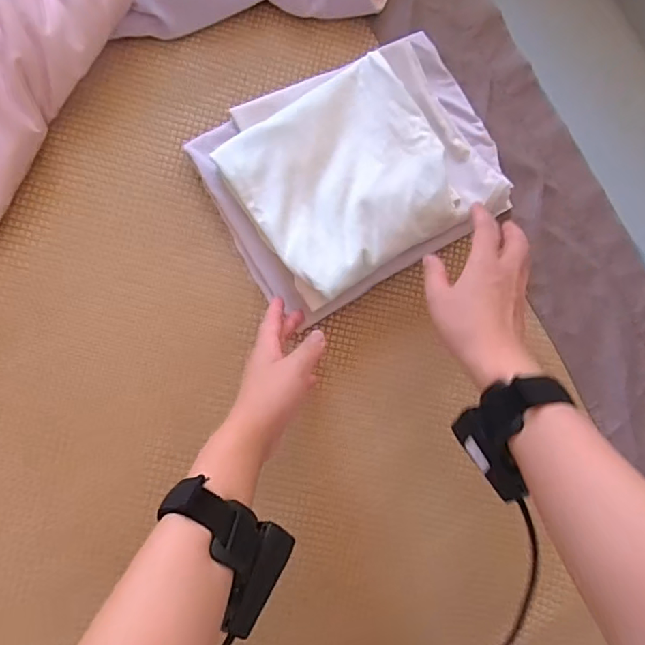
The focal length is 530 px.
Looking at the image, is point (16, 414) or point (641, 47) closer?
point (16, 414)

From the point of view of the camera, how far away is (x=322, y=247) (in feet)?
1.52

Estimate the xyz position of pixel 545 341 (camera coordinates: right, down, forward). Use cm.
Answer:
(22.2, 1.9, 53.1)

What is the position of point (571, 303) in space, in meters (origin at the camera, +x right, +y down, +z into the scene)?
(0.252, -0.019, 0.539)

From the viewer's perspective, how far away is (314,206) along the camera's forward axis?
473 mm

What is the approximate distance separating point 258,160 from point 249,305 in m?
0.13

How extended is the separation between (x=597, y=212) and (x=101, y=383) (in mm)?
519

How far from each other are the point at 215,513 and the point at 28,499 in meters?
0.25

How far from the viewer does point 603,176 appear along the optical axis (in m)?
1.48

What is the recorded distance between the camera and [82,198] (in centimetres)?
48.7

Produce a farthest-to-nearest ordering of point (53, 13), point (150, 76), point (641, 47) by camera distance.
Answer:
point (641, 47)
point (150, 76)
point (53, 13)

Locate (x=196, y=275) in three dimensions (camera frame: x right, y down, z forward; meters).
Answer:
(-0.117, -0.044, 0.496)

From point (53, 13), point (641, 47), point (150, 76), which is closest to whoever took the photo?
point (53, 13)

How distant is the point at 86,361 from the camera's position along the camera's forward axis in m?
0.48

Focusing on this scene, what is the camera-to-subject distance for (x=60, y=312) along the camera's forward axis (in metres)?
0.47

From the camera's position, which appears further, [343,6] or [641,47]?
[641,47]

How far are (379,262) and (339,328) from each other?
78mm

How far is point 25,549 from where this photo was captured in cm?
45.6

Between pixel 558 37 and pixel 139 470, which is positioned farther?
pixel 558 37

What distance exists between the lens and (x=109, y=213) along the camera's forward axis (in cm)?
49.1

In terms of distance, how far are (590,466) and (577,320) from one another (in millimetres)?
288

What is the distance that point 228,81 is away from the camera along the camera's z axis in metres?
0.52

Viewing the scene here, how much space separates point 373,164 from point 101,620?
38.6cm
